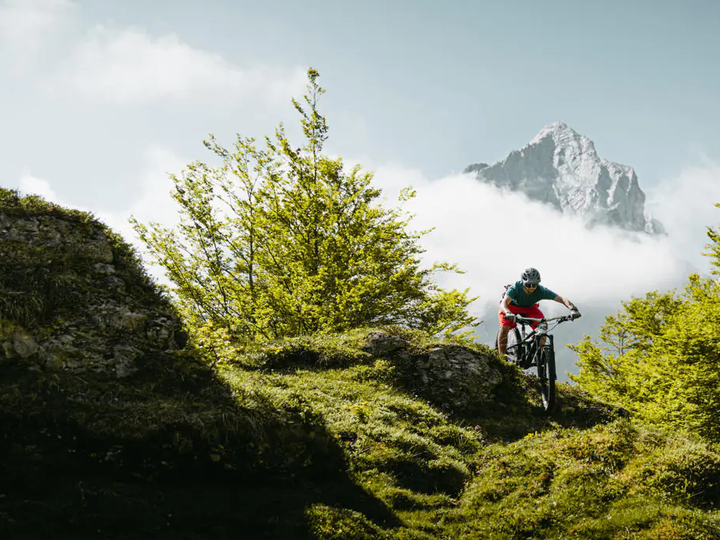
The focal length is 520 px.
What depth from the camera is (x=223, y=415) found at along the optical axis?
7.77 metres

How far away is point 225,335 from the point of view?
14.4m

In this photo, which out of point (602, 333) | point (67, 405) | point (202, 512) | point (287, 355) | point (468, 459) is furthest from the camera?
point (602, 333)

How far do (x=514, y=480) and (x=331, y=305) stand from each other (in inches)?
395

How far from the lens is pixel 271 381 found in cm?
1151

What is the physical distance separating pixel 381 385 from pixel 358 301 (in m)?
5.61

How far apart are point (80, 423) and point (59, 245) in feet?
17.3

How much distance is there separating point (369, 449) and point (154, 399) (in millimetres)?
3570

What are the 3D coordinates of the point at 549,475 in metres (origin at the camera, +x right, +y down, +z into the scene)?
(2.82, 3.05, 8.04)

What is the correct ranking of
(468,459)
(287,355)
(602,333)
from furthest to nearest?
(602,333) > (287,355) > (468,459)

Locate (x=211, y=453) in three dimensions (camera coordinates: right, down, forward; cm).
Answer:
(-203, 249, 715)

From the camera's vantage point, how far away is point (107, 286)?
10482 millimetres

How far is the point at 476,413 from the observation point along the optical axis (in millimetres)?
11983

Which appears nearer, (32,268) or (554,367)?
(32,268)

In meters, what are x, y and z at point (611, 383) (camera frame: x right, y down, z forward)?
(11.93, 5.33, 25.48)

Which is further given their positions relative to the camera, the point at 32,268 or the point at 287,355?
the point at 287,355

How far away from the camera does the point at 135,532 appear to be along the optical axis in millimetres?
5307

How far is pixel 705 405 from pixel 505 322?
27.3 feet

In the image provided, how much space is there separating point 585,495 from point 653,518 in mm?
926

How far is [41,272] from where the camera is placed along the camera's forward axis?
31.6 ft

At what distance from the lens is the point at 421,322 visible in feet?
66.0

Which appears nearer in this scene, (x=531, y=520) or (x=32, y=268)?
(x=531, y=520)

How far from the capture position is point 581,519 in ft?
22.1
